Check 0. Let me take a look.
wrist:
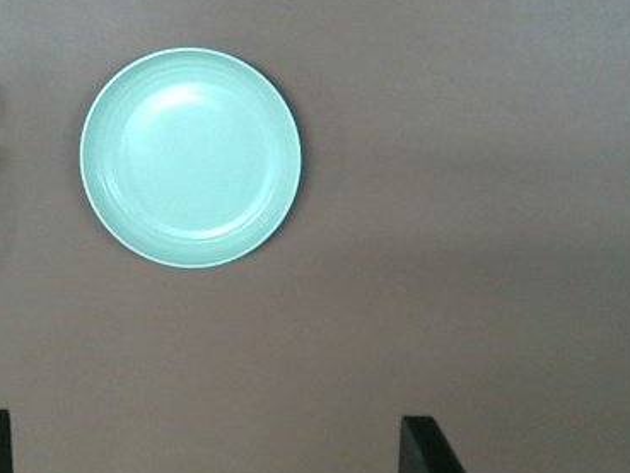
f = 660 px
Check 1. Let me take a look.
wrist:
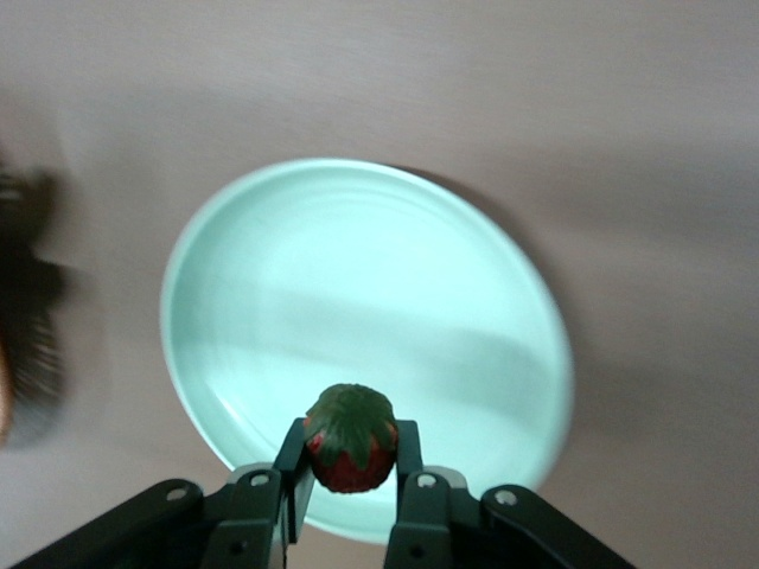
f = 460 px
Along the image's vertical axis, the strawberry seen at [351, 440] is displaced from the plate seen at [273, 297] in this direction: down.
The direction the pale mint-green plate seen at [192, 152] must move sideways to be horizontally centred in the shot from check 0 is right.
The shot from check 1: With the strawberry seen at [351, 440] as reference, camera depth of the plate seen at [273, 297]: farther.
